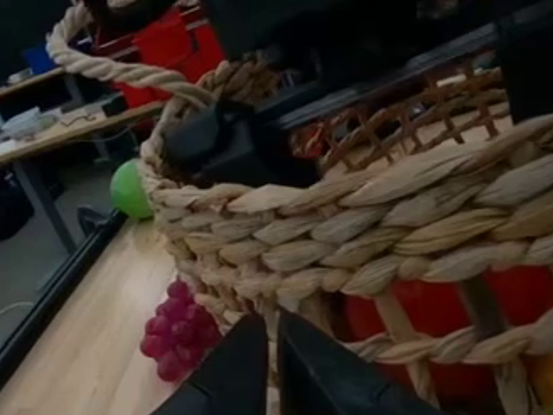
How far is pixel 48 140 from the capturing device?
8.358ft

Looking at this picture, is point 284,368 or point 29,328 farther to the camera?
point 29,328

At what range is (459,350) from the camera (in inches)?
5.37

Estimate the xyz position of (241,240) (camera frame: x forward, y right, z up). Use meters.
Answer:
(0.157, -0.010, -0.010)

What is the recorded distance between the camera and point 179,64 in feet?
7.452

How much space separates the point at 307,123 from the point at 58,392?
331mm

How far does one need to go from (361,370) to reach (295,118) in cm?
16.4

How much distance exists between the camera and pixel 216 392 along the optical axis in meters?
0.069

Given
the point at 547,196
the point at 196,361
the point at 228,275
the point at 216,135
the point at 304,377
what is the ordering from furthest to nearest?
1. the point at 196,361
2. the point at 216,135
3. the point at 228,275
4. the point at 547,196
5. the point at 304,377

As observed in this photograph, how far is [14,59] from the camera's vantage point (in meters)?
4.995

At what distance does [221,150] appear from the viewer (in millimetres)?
229

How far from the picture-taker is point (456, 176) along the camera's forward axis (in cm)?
12.6

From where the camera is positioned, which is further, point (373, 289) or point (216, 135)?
point (216, 135)

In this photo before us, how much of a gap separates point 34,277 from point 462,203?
11.843 ft

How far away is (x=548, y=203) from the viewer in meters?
0.120

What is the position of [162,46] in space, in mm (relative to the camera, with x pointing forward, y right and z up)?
(2244, -468, 653)

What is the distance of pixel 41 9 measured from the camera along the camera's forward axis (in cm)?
492.4

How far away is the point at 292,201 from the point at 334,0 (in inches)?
2.53

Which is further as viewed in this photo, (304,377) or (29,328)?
(29,328)

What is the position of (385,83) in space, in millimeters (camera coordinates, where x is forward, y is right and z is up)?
(217, 41, 47)

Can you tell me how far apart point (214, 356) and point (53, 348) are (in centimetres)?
48.0

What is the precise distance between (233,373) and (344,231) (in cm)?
6.9

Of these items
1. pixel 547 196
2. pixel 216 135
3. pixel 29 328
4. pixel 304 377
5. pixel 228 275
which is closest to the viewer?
pixel 304 377
